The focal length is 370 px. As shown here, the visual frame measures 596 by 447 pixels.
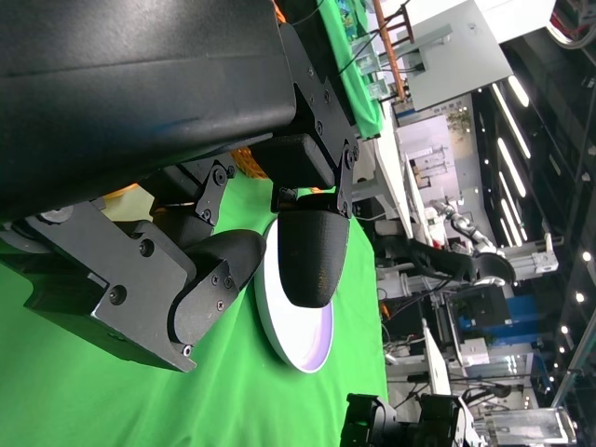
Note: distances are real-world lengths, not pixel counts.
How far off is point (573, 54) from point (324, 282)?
237.71 inches

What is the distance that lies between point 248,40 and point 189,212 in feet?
0.247

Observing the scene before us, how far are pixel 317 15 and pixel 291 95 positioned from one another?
0.956 metres

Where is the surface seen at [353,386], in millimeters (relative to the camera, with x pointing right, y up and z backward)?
(83, -275, -618)

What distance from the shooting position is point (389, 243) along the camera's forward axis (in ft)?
7.192

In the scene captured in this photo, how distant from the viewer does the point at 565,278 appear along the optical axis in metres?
5.129

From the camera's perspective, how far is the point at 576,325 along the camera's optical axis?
4.972m

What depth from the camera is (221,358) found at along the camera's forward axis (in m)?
0.333

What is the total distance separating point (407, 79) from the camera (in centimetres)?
153.7

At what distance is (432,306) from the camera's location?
365.9 centimetres

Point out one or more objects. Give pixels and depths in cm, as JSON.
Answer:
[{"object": "plate", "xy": [298, 345], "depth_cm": 46.3}]

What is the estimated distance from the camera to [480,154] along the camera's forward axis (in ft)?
17.841

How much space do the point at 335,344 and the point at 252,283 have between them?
246 millimetres

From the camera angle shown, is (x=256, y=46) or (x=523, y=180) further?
(x=523, y=180)

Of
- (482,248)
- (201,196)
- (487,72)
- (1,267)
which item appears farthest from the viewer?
(482,248)

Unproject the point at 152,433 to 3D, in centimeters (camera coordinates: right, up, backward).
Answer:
(-10.4, -14.3, -24.8)

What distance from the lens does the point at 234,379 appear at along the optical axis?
0.342m

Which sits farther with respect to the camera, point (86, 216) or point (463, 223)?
point (463, 223)
